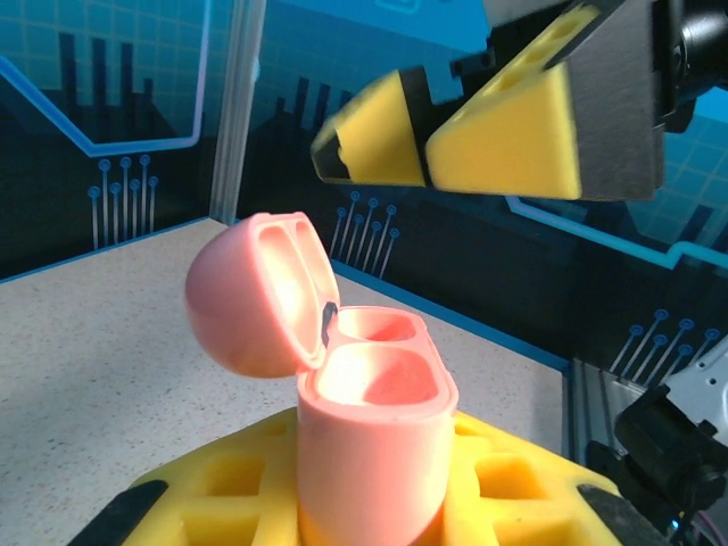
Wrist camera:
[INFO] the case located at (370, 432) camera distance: 2 inches
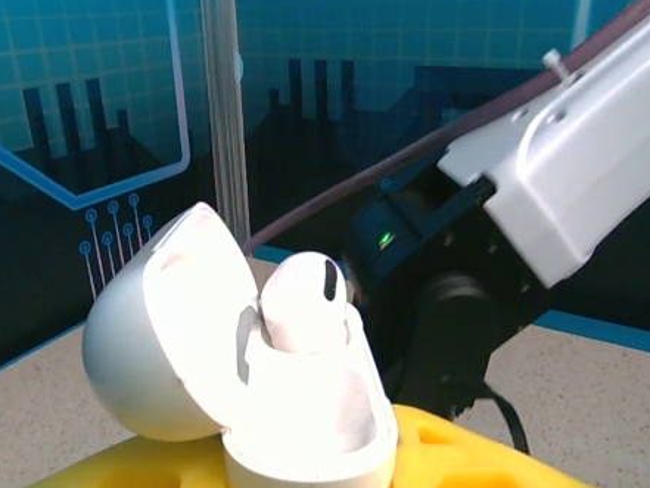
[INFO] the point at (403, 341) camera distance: 8 inches
